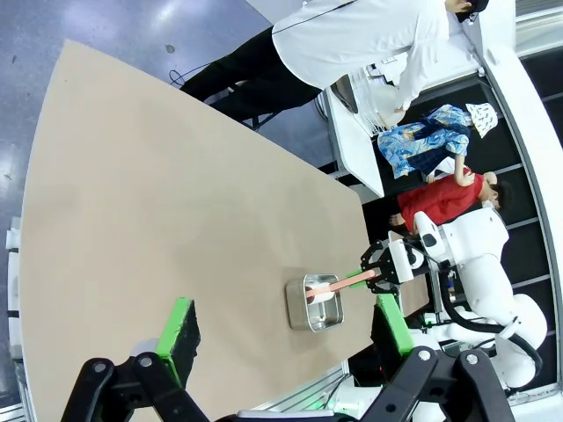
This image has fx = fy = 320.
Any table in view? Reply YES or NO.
YES

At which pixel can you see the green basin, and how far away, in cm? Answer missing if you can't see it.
missing

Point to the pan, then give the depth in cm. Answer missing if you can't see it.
x=299, y=311, 64 centimeters

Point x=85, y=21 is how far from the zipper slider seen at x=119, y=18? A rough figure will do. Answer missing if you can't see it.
missing

